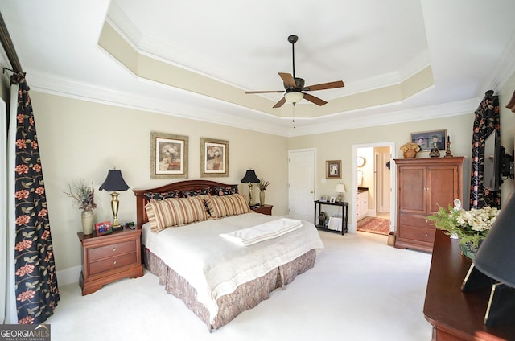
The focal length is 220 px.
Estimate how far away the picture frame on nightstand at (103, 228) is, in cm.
294.9
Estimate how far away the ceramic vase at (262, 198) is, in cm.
524.0
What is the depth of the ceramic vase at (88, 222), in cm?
289.5
